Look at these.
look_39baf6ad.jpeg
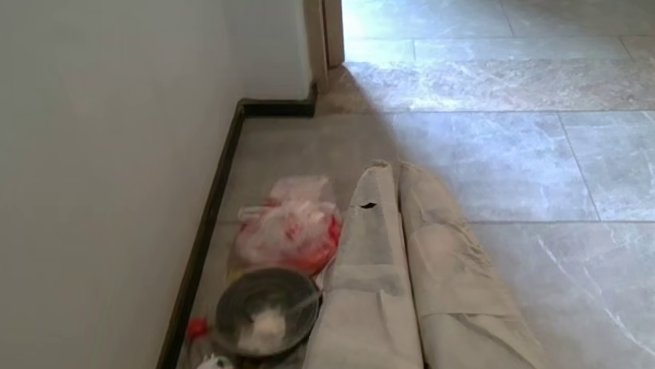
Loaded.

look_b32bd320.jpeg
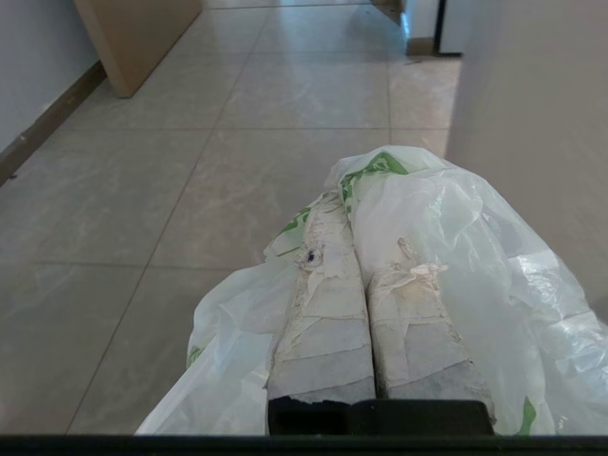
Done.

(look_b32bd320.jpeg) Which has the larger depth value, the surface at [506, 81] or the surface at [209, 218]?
the surface at [209, 218]
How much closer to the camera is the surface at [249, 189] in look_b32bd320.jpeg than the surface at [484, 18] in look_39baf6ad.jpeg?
46.9 centimetres
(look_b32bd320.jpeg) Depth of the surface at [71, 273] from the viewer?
103.7 centimetres
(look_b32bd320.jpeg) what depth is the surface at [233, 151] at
135.0 centimetres
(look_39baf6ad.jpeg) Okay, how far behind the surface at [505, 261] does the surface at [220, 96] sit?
19.1 centimetres
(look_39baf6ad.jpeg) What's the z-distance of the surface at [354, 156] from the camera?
121.6 centimetres
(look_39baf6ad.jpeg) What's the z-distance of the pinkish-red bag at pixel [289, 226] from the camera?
93.0 centimetres
